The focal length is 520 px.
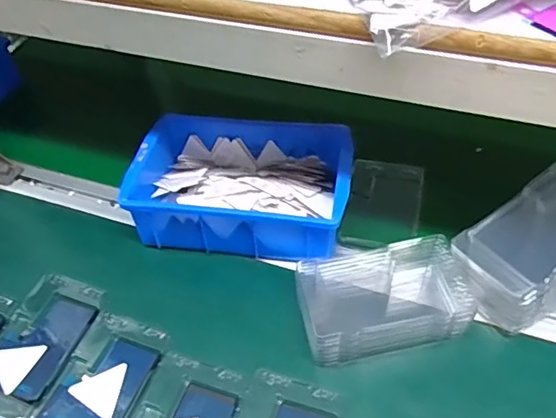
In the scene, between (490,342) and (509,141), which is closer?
(490,342)

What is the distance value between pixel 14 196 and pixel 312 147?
320mm

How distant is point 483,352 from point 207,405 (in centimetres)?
22.0

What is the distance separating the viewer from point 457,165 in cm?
94.8

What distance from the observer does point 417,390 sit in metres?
0.40

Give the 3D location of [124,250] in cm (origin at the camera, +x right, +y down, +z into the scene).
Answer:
(-14.6, 4.0, 49.8)

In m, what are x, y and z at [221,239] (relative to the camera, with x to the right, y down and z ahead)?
(-0.051, 0.027, 0.472)

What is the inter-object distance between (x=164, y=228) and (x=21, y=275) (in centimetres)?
14.0

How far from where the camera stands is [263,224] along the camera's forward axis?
44.8 cm

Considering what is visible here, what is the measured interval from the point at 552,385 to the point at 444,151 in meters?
0.62

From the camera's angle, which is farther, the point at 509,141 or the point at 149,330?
the point at 509,141

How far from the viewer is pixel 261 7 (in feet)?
1.13

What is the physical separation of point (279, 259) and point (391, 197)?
0.14 meters

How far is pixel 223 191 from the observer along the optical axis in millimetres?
503

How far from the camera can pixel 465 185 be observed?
0.95 m

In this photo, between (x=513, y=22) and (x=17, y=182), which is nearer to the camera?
(x=513, y=22)

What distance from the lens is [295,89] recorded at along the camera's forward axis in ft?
3.03

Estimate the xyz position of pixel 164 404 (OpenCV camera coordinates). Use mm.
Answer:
(-87, 149, 394)

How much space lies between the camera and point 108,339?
0.43m

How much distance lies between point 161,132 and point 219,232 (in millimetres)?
122

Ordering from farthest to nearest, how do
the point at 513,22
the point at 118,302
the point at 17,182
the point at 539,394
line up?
the point at 17,182 → the point at 118,302 → the point at 539,394 → the point at 513,22

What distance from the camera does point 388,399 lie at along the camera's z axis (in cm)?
39.0

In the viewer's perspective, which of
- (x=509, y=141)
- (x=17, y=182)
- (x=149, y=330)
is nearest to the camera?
(x=149, y=330)
